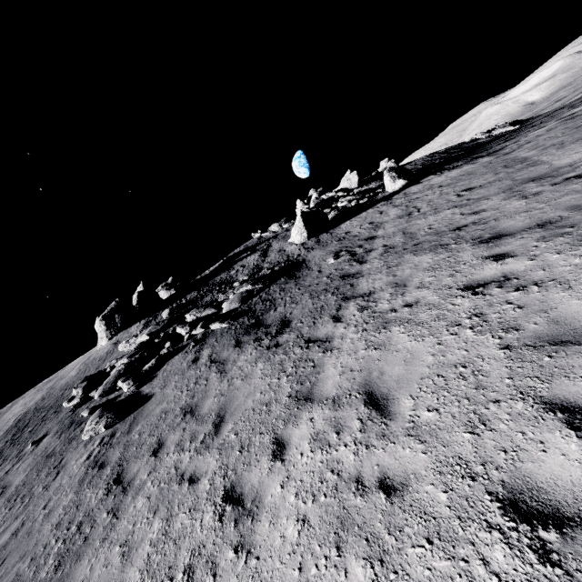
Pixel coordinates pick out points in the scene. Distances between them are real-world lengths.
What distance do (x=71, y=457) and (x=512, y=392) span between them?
12.1 meters

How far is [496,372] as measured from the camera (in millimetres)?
3771

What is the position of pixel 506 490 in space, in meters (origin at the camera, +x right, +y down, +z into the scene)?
(1.97, 1.82, 2.66)

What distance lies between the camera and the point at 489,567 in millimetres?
2314

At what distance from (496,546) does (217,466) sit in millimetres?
4679

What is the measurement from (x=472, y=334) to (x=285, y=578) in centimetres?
414

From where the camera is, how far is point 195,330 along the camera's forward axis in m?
13.7

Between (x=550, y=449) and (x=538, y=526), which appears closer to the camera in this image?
(x=538, y=526)

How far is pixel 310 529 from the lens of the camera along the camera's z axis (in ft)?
11.6

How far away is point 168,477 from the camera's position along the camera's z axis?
6219 millimetres

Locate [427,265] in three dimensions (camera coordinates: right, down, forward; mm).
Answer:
(3682, -673, 7828)

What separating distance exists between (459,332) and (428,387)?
49.8 inches

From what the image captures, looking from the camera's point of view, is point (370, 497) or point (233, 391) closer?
point (370, 497)

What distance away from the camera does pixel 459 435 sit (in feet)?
11.0

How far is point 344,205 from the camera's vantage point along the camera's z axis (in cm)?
2670

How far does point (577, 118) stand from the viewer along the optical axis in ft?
44.4

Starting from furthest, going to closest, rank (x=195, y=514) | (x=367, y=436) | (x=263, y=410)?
(x=263, y=410) → (x=195, y=514) → (x=367, y=436)

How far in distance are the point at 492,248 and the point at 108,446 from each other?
11.8m

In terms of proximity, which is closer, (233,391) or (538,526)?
(538,526)

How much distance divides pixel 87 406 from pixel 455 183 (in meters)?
20.2

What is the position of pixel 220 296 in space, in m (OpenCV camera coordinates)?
(-4.18, 0.30, 17.27)

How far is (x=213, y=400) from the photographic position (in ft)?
26.7

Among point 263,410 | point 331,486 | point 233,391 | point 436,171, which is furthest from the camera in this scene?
point 436,171
